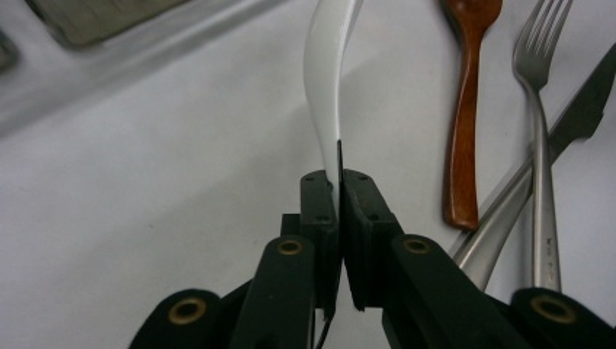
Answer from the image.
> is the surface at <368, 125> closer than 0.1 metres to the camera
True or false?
false
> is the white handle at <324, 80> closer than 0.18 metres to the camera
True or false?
true
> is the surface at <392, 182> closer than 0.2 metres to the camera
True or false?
true
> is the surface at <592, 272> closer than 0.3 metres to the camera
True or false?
true
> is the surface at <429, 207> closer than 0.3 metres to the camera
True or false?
true
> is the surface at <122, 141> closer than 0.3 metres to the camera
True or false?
true
